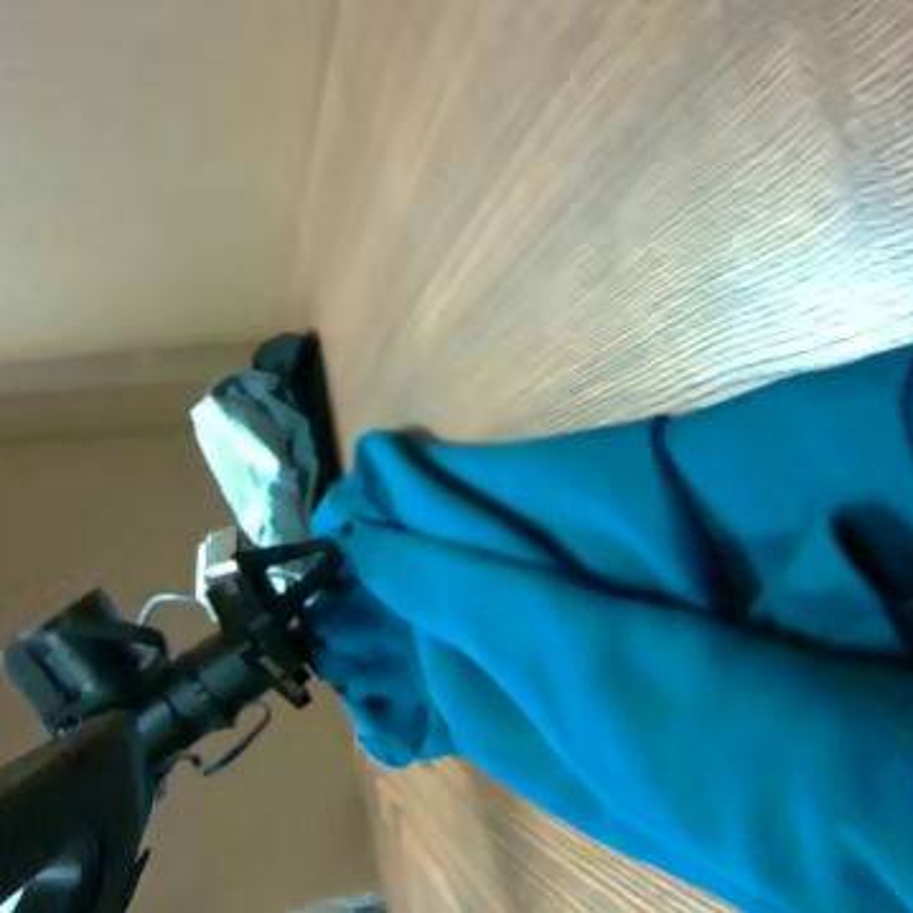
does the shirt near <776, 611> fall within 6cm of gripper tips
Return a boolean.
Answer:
false
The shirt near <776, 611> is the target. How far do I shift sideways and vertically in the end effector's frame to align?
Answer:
4.8cm right, 3.9cm down
